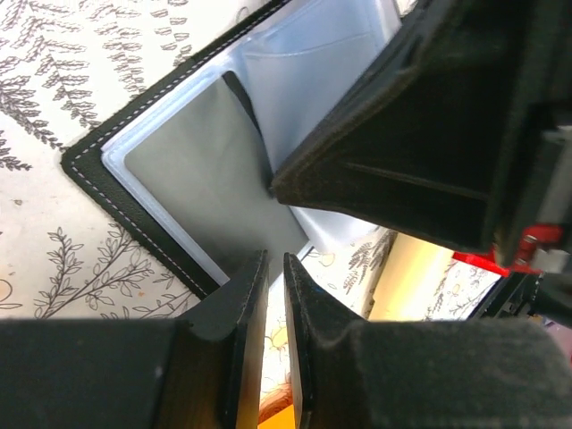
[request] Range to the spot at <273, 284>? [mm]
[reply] 173 mm
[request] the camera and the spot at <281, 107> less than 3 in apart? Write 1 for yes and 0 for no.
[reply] 0
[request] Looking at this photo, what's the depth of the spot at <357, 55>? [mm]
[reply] 153 mm
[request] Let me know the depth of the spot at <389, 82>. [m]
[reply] 0.088 m
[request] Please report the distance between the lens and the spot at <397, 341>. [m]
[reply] 0.034 m
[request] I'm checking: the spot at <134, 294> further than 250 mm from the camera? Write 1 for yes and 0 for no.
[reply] 0
